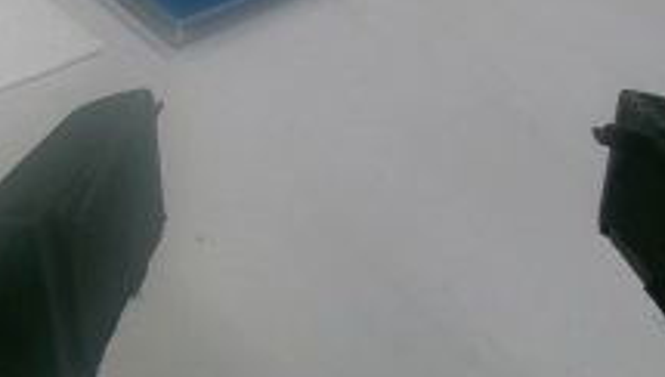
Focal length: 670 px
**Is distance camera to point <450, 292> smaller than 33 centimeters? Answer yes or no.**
yes

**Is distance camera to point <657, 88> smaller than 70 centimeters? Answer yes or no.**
yes

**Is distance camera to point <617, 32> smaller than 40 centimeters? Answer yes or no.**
yes

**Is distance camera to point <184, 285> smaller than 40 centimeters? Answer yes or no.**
yes

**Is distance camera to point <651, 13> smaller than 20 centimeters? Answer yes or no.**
no

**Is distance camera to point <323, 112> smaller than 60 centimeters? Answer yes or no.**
yes

